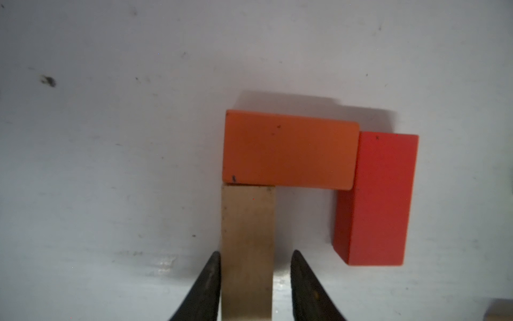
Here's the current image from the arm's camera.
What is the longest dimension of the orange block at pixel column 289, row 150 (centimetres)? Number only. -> 5.9
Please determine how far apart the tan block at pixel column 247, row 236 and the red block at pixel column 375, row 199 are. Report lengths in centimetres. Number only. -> 6.1
